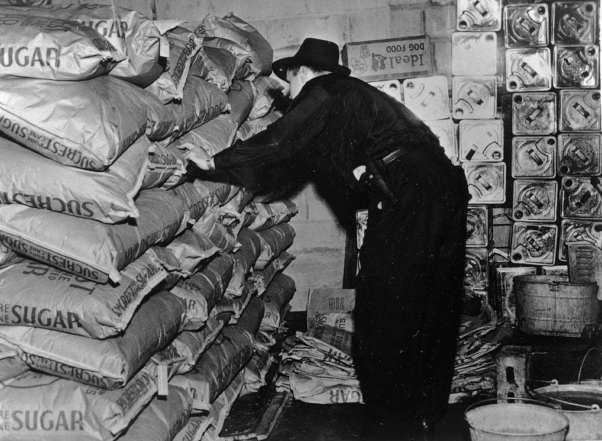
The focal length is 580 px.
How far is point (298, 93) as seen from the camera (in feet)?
8.51

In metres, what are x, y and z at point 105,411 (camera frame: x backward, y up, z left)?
(-1.77, -0.58, 0.59)

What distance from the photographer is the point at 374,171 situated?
2.38 m

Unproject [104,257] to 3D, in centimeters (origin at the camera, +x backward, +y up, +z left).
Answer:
(-180, -12, 61)

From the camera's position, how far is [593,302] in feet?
12.2

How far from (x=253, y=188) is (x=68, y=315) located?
1.51 m

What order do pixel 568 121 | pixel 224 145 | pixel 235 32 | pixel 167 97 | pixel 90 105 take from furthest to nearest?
pixel 568 121
pixel 235 32
pixel 224 145
pixel 167 97
pixel 90 105

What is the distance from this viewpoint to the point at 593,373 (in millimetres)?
3166

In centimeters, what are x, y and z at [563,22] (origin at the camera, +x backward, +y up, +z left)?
(-377, 128, -170)

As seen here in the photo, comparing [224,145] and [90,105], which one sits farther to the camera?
[224,145]

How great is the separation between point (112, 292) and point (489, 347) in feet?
6.66

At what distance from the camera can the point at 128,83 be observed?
81.5 inches

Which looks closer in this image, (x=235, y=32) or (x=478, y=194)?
(x=235, y=32)

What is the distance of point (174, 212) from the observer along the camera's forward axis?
2.21m

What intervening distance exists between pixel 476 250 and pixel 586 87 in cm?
129

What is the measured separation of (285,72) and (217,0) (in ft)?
4.99

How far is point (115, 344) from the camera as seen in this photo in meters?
1.84

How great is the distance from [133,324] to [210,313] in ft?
2.09

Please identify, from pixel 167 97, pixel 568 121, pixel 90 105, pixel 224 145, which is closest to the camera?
pixel 90 105

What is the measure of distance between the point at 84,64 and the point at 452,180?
1.49 metres

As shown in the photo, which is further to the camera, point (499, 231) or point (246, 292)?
point (499, 231)

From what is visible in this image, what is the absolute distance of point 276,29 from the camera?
3.94 meters

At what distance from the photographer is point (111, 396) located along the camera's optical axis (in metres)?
1.82
